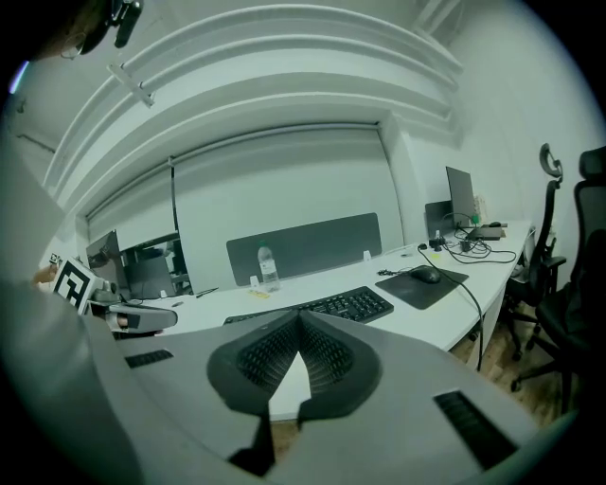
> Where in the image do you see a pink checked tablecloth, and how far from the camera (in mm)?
Not in view.
> How far is pixel (375, 316) away from pixel (176, 254), in mm?
Roughly 1282 mm.
> Locate a keyboard with one point.
(328, 306)
